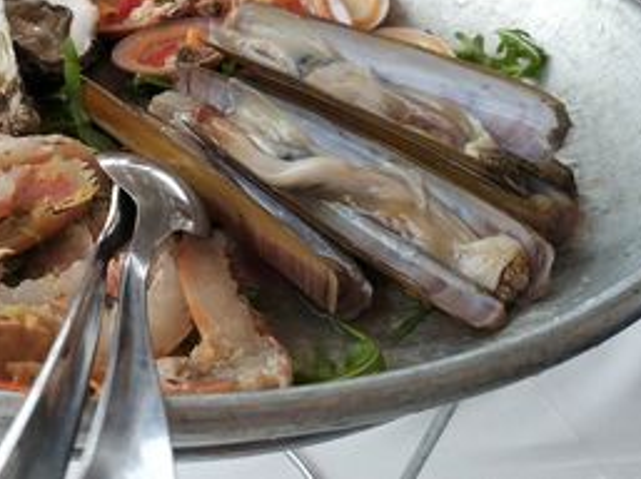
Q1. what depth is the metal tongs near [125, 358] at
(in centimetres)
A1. About 35.9 cm

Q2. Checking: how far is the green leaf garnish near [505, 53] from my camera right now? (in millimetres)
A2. About 547 mm

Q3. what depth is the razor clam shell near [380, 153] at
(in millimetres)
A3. About 479 mm

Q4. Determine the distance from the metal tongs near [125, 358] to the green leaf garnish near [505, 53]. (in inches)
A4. About 9.7 in

